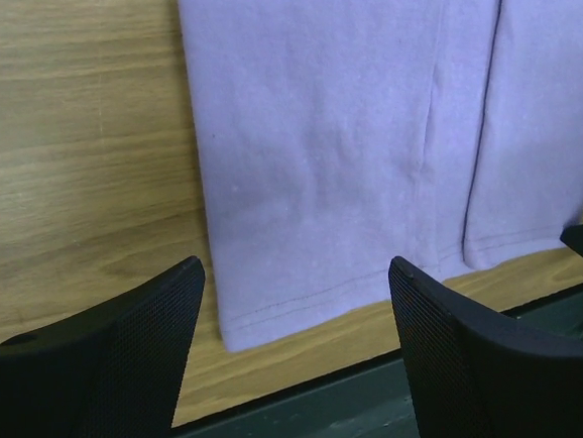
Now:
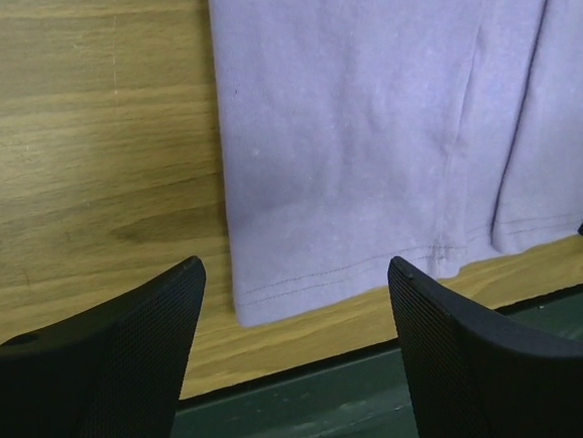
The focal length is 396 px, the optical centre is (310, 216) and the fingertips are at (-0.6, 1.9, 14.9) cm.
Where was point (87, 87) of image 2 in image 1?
[75, 137]
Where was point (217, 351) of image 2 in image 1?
[206, 377]
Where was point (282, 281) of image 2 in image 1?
[266, 306]
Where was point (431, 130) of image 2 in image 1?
[397, 160]
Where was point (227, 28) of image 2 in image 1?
[203, 81]
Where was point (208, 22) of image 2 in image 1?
[185, 75]
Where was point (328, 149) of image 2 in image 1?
[302, 182]
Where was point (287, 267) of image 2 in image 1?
[270, 294]
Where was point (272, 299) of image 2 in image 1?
[257, 325]
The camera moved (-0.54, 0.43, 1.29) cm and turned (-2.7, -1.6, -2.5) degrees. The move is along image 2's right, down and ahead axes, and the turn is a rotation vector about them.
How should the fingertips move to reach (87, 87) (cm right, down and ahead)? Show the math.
Same point in image 1: (75, 137)
Lens distortion: small
With the camera's turn undone = (75, 137) rotated by (2.7, 1.6, 2.5) degrees = (91, 109)
Parallax in y = 109 - 87 = 22 px
Pixels from centre = 109 - 216 = -107 px
Depth = (focal length * move down - pixels from centre * move ahead) / parallax = (396 * 0.43 - (-107) * 1.29) / 22 = (170.28 - (-138.03)) / 22 = 308.31 / 22 = 14.0 cm
Right of the camera = (x - centre x) * depth / focal length = (87 - 310) * 14.0 / 396 = -7.9 cm
Down from the camera = (y - centre y) * depth / focal length = (87 - 216) * 14.0 / 396 = -4.6 cm
From the fingertips = (right, down, depth) - fingertips = (-7.9, -4.6, 14.0) - (-0.6, 1.9, 14.9) = (-7.3, -6.5, -0.9) cm
Between the fingers? no
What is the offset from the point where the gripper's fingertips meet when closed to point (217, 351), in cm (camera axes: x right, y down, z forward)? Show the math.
Same point in image 1: (206, 377)
Lens distortion: small
With the camera's turn undone = (206, 377) rotated by (2.7, 1.6, 2.5) degrees = (213, 350)
Parallax in x = 213 - 217 = -4 px, too small to triangulate
Estimated depth: about 21.1 cm
Right of the camera = (x - centre x) * depth / focal length = (217 - 310) * 21.1 / 396 = -5.0 cm
Down from the camera = (y - centre y) * depth / focal length = (351 - 216) * 21.1 / 396 = 7.2 cm
From the fingertips = (right, down, depth) - fingertips = (-5.0, 7.2, 21.1) - (-0.6, 1.9, 14.9) = (-4.4, 5.3, 6.2) cm
Between the fingers? no
